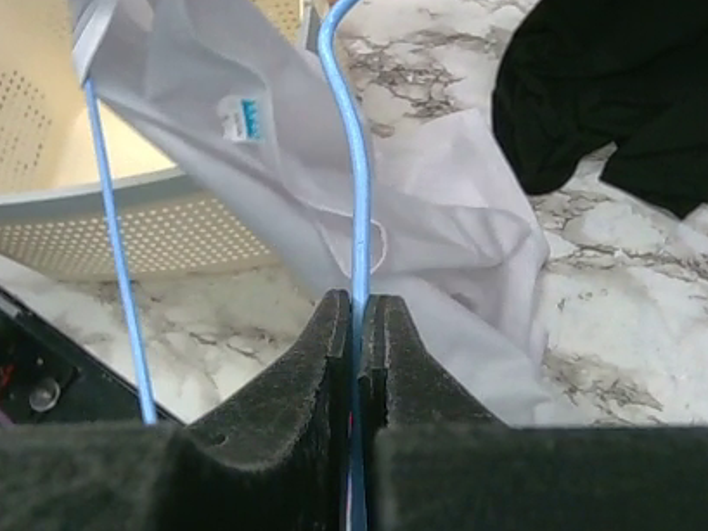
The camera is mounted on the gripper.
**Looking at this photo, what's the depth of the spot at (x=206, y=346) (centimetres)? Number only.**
64.0

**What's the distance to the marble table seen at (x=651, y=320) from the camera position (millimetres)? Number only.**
537

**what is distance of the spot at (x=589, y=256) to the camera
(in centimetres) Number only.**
57.1

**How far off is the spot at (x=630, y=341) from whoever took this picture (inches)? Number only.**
21.1

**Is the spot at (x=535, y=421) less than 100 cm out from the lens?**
yes

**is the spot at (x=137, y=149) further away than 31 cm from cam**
yes

